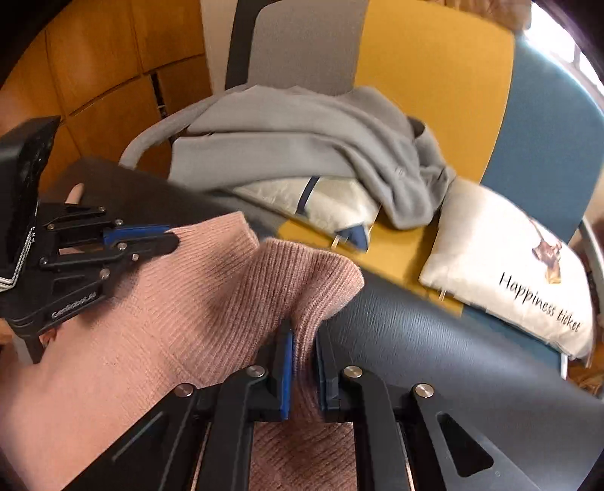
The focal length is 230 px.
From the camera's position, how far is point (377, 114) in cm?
38.5

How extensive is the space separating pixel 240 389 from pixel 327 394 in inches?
1.10

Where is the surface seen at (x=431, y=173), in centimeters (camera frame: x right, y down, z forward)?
(28.0, -19.4, 41.4)

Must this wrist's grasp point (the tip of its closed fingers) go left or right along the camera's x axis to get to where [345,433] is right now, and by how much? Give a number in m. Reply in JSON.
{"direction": "right", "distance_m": 0.020}

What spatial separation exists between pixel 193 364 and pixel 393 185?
0.395 meters

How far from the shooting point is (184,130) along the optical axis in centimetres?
49.6

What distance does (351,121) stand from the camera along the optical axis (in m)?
0.377

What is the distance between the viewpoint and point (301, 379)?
95 mm

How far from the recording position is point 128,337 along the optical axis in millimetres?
118

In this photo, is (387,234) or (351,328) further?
(387,234)

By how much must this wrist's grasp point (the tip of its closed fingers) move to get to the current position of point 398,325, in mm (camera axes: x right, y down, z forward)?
(65, 5, 15)

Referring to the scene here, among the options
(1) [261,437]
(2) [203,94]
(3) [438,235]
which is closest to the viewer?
(1) [261,437]

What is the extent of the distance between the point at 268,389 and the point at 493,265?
0.385 metres

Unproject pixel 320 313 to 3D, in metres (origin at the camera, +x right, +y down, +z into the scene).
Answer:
(0.009, 0.023, 0.109)

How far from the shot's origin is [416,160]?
0.392m

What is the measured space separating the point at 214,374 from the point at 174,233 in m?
0.112

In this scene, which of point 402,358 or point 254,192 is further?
point 254,192

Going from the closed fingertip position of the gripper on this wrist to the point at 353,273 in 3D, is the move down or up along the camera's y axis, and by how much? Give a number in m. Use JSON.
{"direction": "up", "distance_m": 0.032}

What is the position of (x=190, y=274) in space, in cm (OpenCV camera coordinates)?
(-7.8, 0.7, 15.1)

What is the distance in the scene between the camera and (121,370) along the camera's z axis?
0.340 ft

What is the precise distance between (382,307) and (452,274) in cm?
23.7

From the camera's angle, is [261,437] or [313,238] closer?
[261,437]

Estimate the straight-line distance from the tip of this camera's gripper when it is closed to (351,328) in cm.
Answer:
3.6

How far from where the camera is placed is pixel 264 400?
6.4 centimetres

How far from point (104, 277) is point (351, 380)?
0.445 feet

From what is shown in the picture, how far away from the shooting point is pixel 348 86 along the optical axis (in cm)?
45.2

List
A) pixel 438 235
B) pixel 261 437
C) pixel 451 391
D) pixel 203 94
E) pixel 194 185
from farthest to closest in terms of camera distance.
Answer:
pixel 203 94 > pixel 194 185 > pixel 438 235 > pixel 451 391 > pixel 261 437
